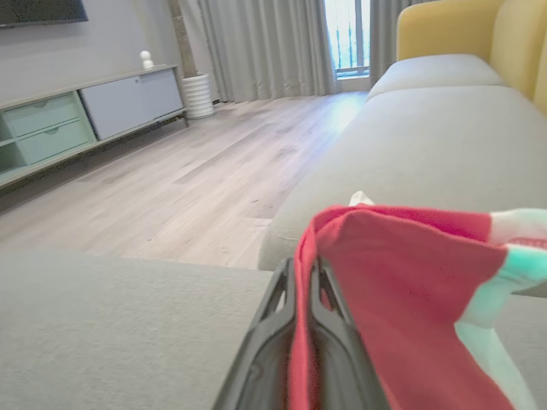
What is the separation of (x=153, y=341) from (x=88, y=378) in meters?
0.056

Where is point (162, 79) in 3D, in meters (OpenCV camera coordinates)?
(-0.856, -0.970, 2.821)

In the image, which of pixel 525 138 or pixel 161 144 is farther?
pixel 161 144

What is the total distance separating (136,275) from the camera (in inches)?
16.61

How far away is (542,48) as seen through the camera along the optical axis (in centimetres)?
118.3

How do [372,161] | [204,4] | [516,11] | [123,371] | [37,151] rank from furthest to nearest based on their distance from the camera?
[204,4] → [37,151] → [516,11] → [372,161] → [123,371]

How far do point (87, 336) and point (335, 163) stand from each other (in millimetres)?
534

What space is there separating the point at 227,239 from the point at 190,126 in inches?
83.68

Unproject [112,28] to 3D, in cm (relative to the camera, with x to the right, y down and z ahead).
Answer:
(-122.7, -135.1, 281.7)

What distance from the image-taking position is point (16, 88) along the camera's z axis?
2205mm

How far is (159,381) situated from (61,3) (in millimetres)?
2844

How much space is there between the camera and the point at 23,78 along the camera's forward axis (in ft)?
7.372

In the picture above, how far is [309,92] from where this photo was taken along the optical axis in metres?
3.671

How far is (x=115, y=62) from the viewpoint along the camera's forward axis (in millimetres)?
2846

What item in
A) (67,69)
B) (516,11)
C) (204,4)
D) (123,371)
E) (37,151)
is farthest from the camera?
(204,4)

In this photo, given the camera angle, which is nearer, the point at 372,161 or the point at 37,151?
the point at 372,161

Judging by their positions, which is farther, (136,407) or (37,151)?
(37,151)

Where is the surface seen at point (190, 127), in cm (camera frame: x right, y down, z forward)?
(-71.6, -66.8, 310.1)

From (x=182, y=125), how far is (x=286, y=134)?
1.212m

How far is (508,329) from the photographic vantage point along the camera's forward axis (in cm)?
25.0

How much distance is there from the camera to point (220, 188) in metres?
1.711

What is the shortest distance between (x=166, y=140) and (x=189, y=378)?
8.929 feet

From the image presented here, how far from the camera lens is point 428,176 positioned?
56.4 cm
